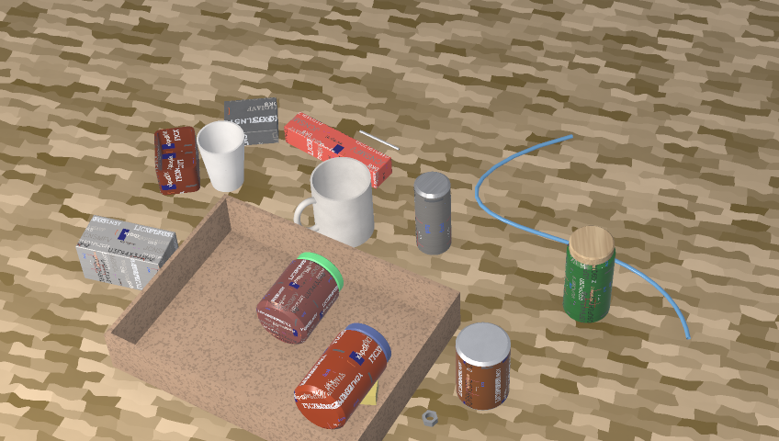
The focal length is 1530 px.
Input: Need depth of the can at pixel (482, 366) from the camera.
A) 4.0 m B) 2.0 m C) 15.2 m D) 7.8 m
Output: B) 2.0 m
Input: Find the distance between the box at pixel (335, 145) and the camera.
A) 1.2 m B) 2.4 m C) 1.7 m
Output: B) 2.4 m
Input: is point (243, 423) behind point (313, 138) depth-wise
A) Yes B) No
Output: B) No
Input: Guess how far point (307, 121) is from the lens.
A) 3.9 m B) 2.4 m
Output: B) 2.4 m
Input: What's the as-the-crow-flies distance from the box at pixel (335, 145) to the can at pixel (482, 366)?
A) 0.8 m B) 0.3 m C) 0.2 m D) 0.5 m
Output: D) 0.5 m
